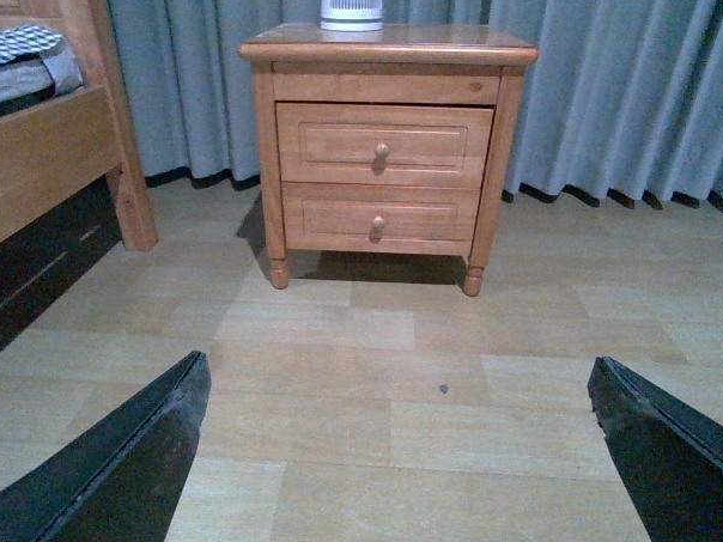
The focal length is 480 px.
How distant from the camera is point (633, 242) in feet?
4.017

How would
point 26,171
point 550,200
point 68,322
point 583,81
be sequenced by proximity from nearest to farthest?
point 26,171
point 68,322
point 583,81
point 550,200

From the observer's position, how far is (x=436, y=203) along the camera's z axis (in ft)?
2.866

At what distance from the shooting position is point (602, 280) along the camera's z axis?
107.3cm

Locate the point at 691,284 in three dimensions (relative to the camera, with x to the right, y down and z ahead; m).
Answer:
(0.735, 0.029, 1.065)

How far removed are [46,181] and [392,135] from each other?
1.920 ft

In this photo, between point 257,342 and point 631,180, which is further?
point 631,180

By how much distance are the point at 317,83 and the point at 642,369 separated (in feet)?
2.428

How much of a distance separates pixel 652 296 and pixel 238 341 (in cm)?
86.5

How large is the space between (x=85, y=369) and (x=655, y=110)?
54.83 inches

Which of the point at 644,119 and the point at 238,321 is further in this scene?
the point at 644,119

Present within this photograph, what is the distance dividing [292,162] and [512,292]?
21.14 inches

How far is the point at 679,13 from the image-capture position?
1.080 meters

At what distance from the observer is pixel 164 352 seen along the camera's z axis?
84.9 cm

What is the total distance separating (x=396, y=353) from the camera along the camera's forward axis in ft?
2.825

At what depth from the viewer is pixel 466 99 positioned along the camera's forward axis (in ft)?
2.564

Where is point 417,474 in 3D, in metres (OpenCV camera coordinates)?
(0.075, 0.275, 0.644)

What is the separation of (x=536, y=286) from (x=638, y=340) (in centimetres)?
22.4

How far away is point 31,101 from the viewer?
2.633 feet

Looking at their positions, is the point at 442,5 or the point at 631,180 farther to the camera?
the point at 631,180

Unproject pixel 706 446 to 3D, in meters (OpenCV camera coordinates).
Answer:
(0.053, 0.027, 0.073)

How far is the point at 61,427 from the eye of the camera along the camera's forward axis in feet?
2.264

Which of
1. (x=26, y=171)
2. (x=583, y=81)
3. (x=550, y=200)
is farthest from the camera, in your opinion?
(x=550, y=200)
